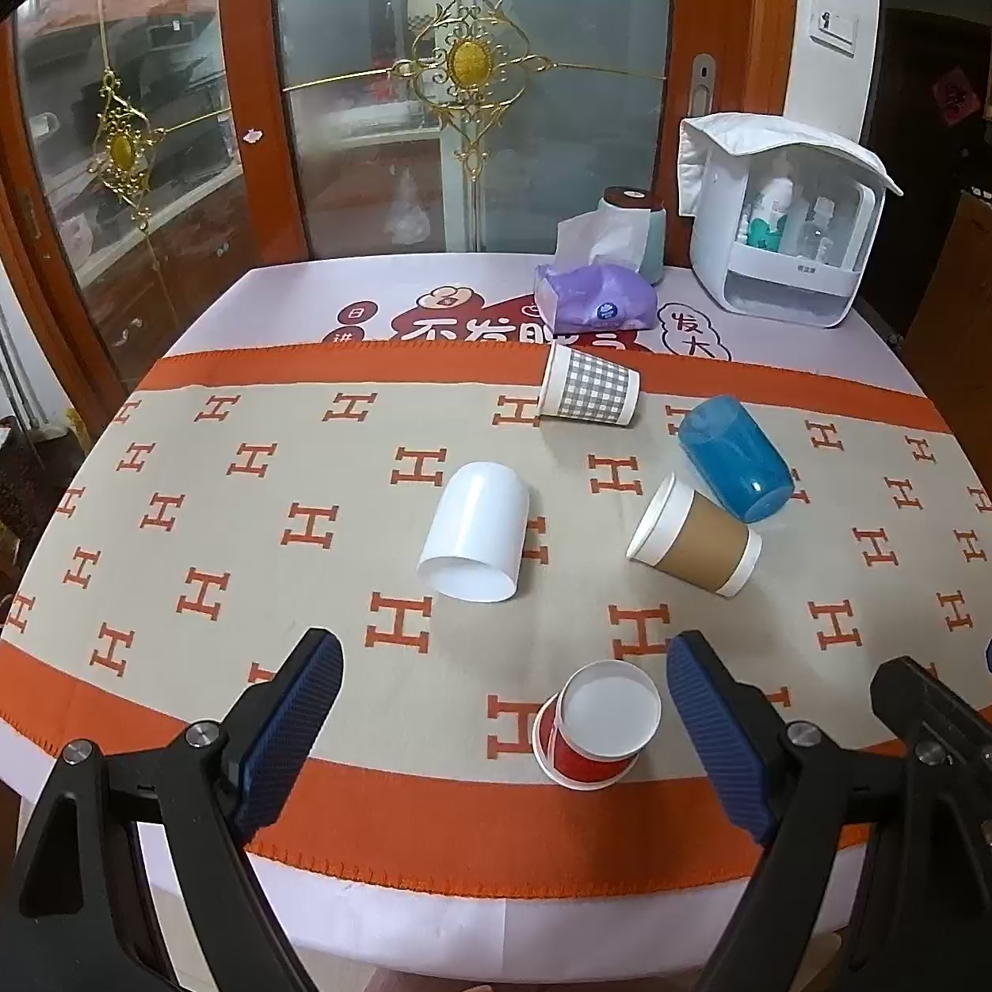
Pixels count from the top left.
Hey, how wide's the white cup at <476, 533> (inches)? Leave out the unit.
2.7

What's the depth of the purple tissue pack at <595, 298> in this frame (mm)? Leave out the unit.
557

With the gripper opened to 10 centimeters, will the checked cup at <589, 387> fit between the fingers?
Yes

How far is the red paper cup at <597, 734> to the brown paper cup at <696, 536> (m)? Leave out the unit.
0.160

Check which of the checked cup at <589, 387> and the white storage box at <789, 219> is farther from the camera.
white storage box

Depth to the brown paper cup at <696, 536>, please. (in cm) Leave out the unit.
32.2

